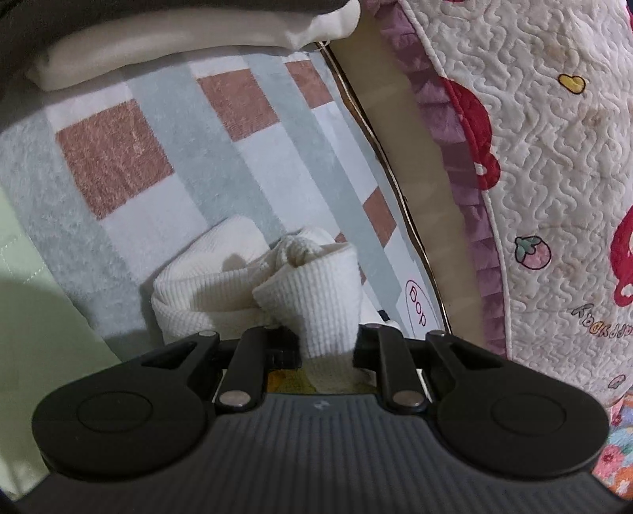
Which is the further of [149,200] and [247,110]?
[247,110]

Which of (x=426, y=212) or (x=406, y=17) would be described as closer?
(x=406, y=17)

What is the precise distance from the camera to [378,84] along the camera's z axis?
0.402 metres

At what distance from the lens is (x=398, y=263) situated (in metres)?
0.431

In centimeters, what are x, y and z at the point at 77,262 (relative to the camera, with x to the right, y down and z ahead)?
(-14.2, 1.0, 13.0)

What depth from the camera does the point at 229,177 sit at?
0.228 metres

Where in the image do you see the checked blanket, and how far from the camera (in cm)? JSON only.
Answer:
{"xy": [166, 178], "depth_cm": 18.6}

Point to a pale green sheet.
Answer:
(36, 316)

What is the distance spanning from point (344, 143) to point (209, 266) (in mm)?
263

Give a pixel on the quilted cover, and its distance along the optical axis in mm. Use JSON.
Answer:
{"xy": [554, 178], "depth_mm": 333}

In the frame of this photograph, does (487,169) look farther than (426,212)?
No

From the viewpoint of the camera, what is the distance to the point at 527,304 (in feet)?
1.499

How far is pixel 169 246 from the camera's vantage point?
7.11 inches

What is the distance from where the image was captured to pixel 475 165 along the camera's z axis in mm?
384

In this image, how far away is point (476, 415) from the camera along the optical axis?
51 millimetres

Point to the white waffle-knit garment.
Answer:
(253, 285)

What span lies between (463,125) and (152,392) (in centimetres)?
42.7

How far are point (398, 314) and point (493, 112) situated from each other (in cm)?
31.8

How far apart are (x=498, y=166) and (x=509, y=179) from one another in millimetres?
29

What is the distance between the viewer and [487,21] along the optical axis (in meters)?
0.258

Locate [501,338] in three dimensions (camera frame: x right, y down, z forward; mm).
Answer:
(383, 197, 513)
